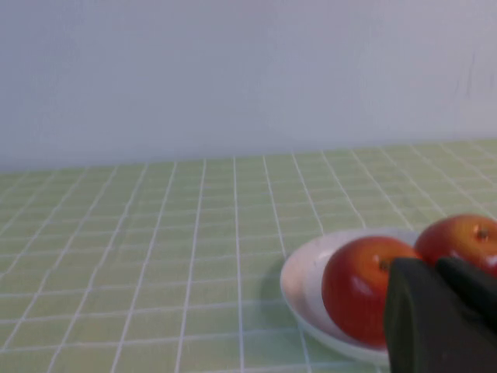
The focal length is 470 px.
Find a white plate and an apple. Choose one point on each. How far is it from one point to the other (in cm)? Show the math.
White plate: pixel (303, 270), depth ≈ 44.5 cm
Apple: pixel (354, 284), depth ≈ 32.2 cm
Offset across the image ≈ 2.3 cm
Depth offset = 44.5 − 32.2 = 12.3 cm
Total distance = √(offset across the image² + depth offset²) = √(2.3² + 12.3²) = 12.5 cm
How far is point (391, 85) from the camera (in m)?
0.737
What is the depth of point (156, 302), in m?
0.426
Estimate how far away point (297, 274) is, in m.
0.435
